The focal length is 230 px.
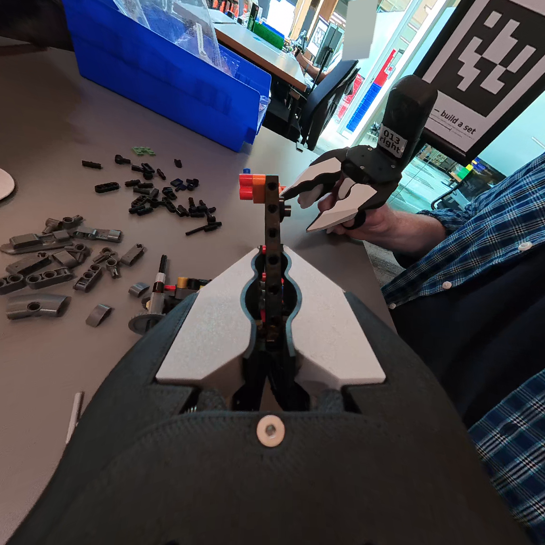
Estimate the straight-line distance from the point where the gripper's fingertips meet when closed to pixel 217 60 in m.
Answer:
0.346

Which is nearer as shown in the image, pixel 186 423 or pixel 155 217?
pixel 186 423

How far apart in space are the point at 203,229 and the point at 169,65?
0.901 ft

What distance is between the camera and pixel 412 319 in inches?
12.19

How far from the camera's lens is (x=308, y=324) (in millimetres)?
80

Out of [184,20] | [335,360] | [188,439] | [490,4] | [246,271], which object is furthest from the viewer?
[490,4]

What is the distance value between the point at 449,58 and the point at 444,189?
16.270 feet

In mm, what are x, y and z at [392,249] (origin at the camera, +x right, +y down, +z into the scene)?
(222, -44, 425)

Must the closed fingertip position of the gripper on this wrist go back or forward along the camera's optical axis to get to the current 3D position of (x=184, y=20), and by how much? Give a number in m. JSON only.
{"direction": "forward", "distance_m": 0.145}

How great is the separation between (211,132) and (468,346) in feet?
1.578

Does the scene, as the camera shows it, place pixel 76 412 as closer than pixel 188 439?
No

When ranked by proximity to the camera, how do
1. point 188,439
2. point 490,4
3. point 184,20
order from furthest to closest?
point 490,4 > point 184,20 > point 188,439

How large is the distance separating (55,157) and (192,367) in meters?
0.302

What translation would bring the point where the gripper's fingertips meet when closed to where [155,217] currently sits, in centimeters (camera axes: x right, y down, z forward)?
(-12.5, -4.3, 9.2)

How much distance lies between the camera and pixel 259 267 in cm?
12.4

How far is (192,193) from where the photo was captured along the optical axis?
29.5 cm

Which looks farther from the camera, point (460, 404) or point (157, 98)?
point (157, 98)

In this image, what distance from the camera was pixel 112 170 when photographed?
0.853 ft

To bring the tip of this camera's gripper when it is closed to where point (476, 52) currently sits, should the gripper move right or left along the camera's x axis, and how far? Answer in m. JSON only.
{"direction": "right", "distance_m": 0.438}

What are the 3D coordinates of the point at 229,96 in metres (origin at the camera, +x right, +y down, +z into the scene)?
(-0.067, -0.274, 0.356)

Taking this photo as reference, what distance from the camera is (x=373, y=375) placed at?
0.064m

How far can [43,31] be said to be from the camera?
361 millimetres

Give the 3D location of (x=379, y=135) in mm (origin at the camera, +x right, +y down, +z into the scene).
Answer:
(137, -175, 292)

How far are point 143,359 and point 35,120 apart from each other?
1.174ft

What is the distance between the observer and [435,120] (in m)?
0.574

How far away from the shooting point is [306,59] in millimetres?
2855

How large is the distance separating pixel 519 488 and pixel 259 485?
0.286m
